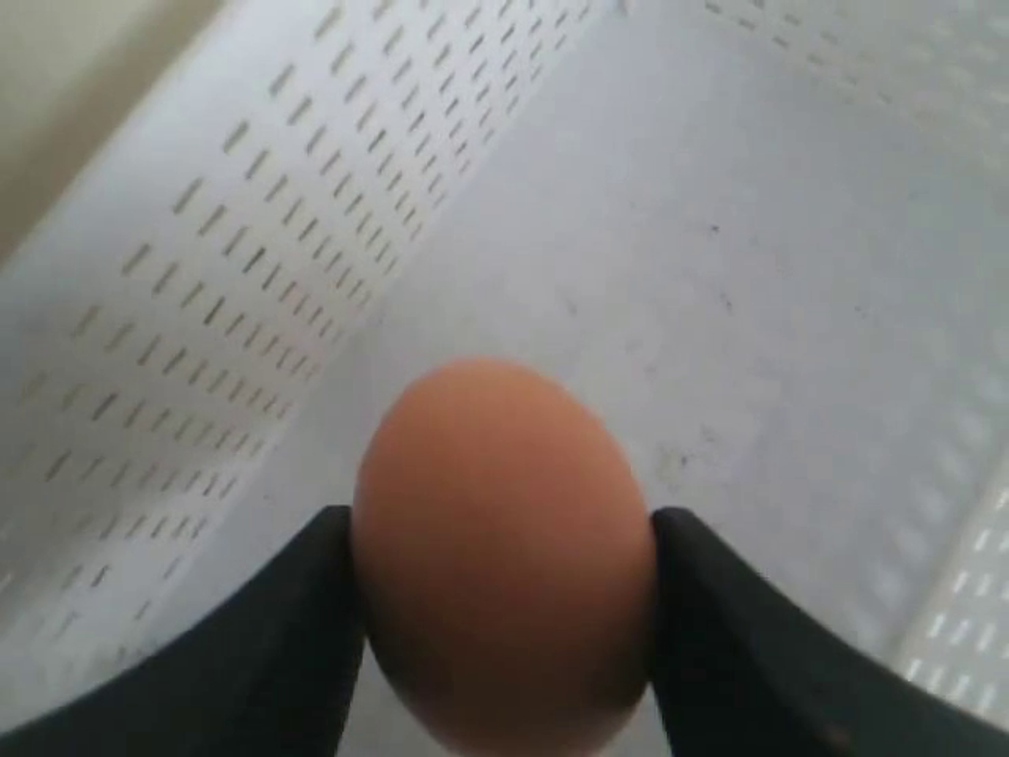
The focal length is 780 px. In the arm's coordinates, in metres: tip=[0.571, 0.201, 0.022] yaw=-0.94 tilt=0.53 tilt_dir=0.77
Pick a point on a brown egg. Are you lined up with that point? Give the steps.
Brown egg: at (500, 521)
Going straight down, the gripper lands at: (511, 565)
Offset right in the picture ≈ 0.000 m
Offset up in the picture ≈ 0.008 m
Picture right, in the arm's axes = (cos(yaw), sin(yaw)) = (cos(-0.94), sin(-0.94)) = (0.590, -0.808)
Picture up, in the arm's axes = (-sin(yaw), cos(yaw)) = (0.808, 0.590)
Move = offset right × picture right + offset up × picture up = 0.000 × (0.590, -0.808) + 0.008 × (0.808, 0.590) = (0.006, 0.005) m
Goal = tip + move = (0.571, 0.201) + (0.006, 0.005) = (0.577, 0.206) m
Length of the move = √(0.006² + 0.005²) = 0.008 m
Lined up (within 0.02 m)? 0.008 < 0.02, so yes
